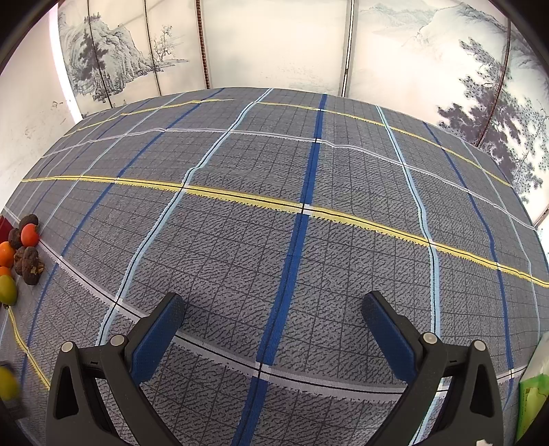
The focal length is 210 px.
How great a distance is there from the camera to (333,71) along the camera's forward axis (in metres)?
0.504

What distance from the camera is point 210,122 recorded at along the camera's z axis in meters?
0.248

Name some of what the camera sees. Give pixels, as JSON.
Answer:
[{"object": "brown fruit", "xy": [31, 260]}, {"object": "painted folding screen", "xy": [274, 45]}]

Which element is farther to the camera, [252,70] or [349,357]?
[252,70]

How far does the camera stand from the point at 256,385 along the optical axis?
0.085 m

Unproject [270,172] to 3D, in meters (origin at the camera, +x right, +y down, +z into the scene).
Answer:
(-0.002, -0.053, 0.178)

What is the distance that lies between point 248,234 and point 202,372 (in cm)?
9.0

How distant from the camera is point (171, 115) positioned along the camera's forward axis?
282 millimetres

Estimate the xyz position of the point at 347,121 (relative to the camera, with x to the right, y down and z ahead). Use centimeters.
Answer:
(10.2, -15.4, 25.0)

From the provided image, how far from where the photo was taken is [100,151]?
23.8cm

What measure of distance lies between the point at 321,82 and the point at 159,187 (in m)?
0.642

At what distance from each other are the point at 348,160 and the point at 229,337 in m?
0.184

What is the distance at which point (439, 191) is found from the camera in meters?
0.170

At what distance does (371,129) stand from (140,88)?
127.4cm

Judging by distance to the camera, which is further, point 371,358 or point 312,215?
point 312,215

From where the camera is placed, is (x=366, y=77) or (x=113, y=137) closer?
(x=113, y=137)

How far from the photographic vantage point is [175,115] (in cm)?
27.8

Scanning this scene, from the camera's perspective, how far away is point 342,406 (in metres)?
0.076
